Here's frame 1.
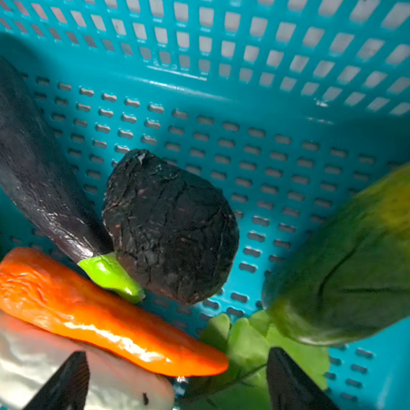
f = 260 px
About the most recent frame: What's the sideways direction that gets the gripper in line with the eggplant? left
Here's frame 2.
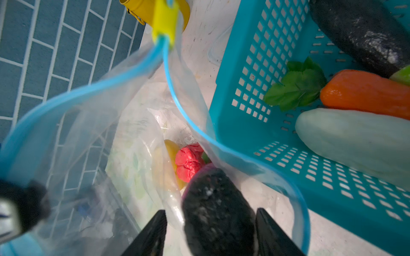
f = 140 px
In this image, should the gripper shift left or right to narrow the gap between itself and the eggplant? right
